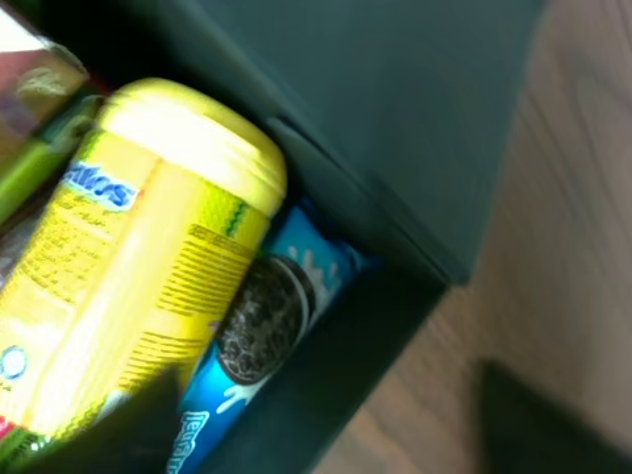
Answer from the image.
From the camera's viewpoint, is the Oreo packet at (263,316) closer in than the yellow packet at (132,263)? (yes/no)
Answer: no
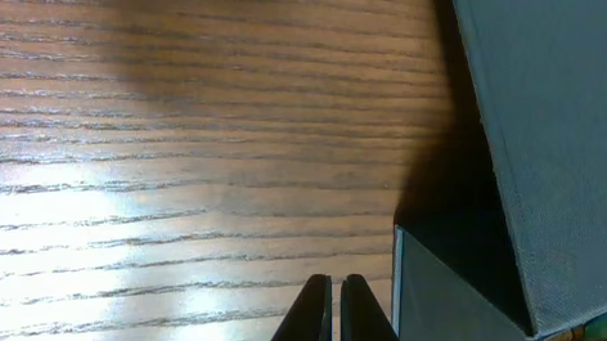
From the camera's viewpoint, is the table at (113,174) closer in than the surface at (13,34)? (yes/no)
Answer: no
